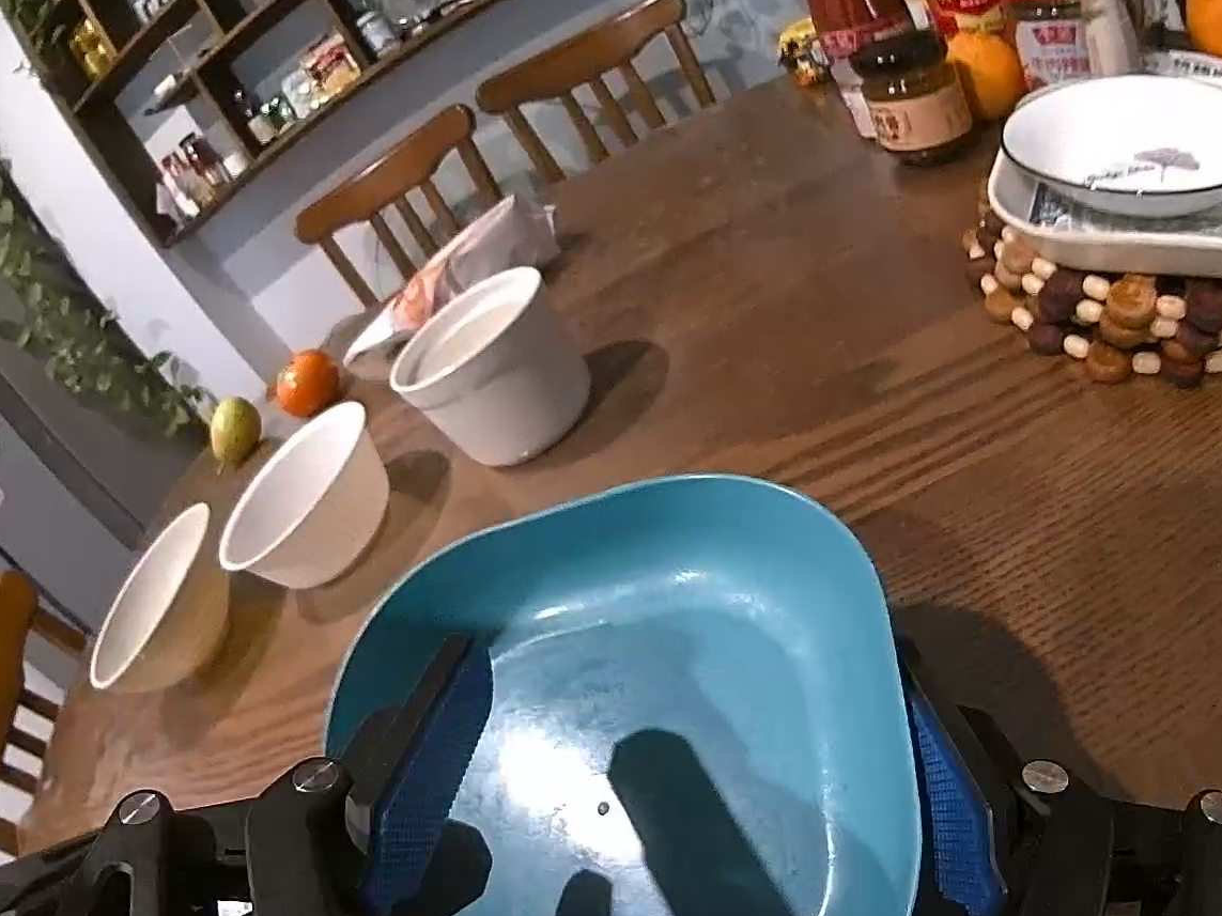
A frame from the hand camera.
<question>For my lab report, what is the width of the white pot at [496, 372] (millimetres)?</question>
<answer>That'd be about 73 millimetres.</answer>
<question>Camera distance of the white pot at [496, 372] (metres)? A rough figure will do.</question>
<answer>Roughly 0.26 metres from the viewpoint.</answer>
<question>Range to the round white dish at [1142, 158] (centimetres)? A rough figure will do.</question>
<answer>Around 19 centimetres.</answer>
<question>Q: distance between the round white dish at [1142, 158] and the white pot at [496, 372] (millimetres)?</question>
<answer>About 276 millimetres apart.</answer>
